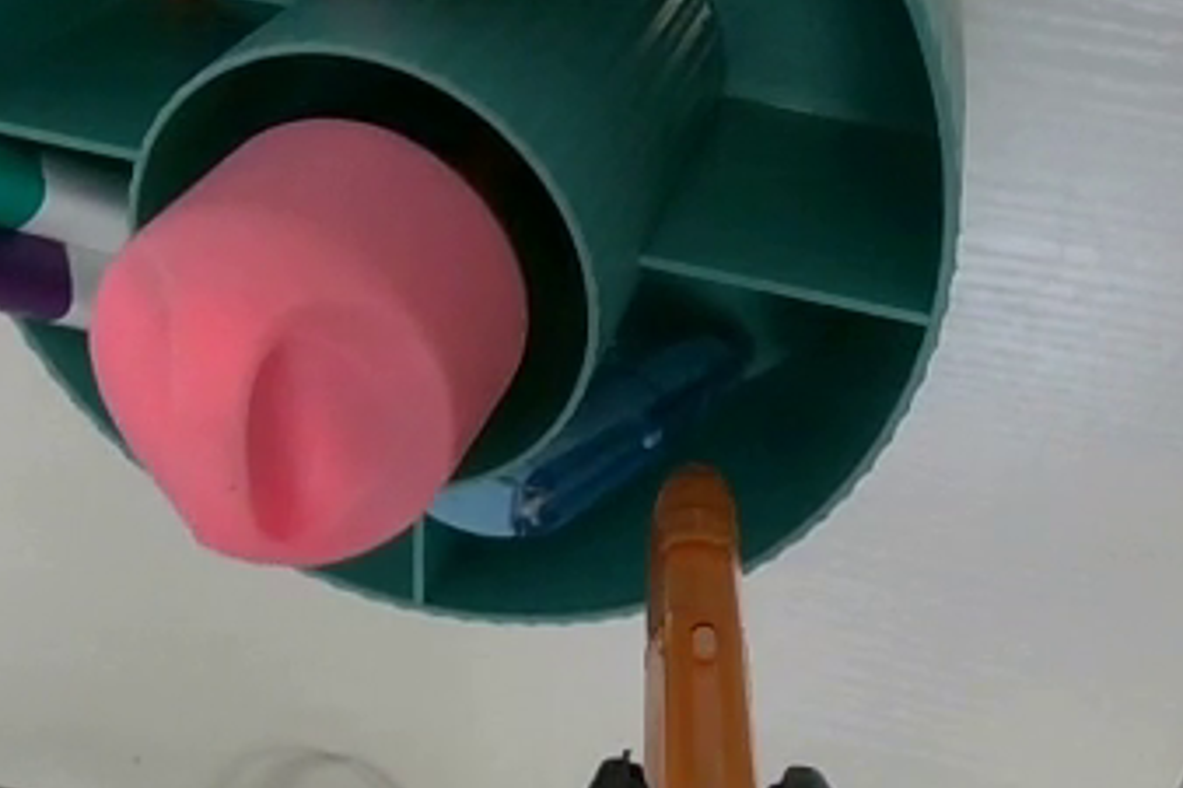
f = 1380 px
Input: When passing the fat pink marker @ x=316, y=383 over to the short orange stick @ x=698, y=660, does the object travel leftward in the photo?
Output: no
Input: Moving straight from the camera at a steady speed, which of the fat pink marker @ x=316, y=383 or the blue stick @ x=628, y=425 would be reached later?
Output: the blue stick
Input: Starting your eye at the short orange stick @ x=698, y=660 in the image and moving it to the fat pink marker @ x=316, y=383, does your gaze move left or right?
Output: left
